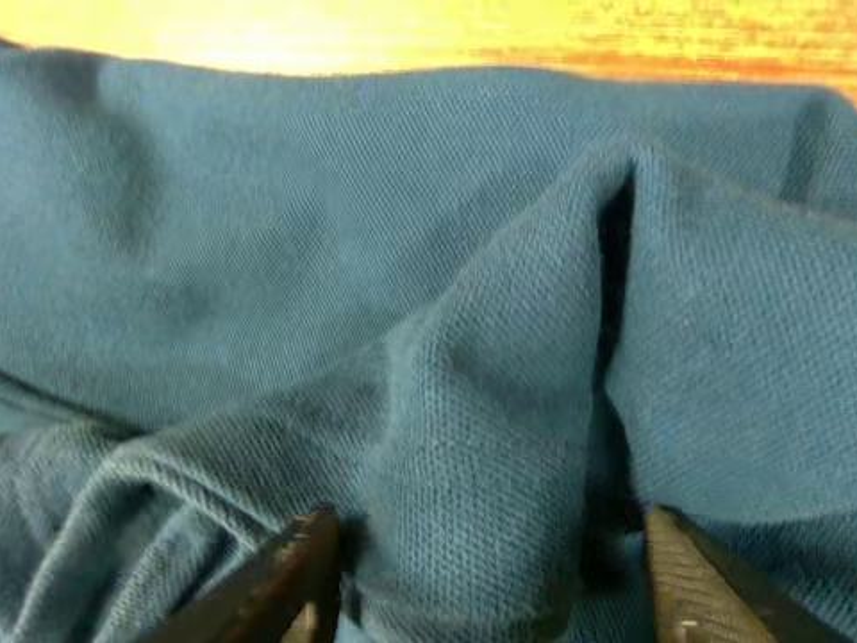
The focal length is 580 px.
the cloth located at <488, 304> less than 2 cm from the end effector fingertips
no
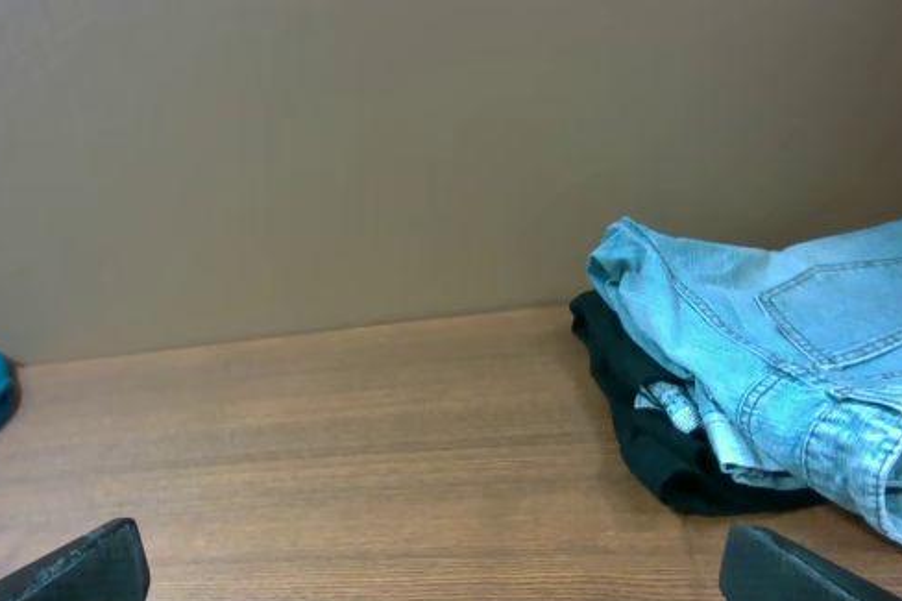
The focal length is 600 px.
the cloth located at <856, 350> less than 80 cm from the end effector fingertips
yes
